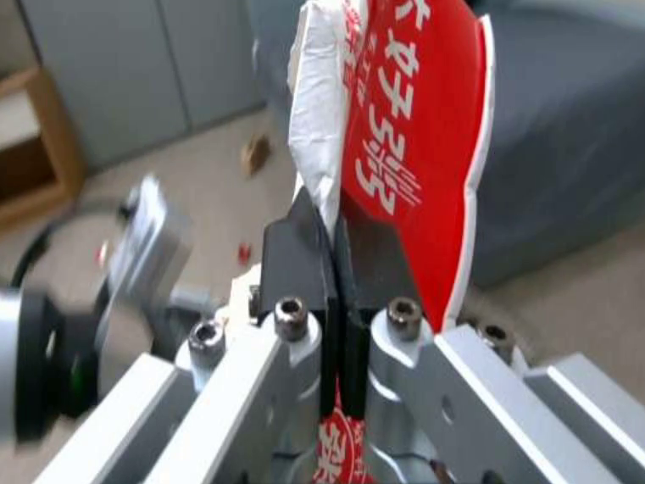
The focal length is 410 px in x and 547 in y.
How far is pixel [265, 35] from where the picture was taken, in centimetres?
178.1 cm
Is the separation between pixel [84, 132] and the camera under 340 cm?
yes
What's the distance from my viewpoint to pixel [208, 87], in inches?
77.4 in
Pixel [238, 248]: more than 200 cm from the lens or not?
no
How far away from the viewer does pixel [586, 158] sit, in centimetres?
75.0 cm
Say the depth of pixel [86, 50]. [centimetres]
176.1 cm
